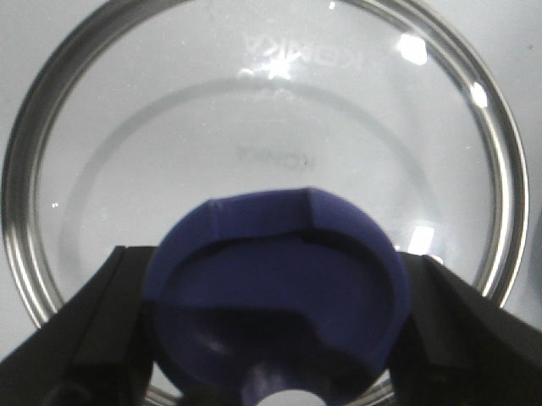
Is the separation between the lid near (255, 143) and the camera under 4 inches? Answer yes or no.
No
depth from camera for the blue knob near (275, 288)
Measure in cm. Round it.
It's about 8 centimetres away.
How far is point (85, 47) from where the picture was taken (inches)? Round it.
5 inches or so.
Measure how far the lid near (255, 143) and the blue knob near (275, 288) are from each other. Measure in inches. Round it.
Roughly 4 inches.
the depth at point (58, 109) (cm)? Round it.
Approximately 14 centimetres.
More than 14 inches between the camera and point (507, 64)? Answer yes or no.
No
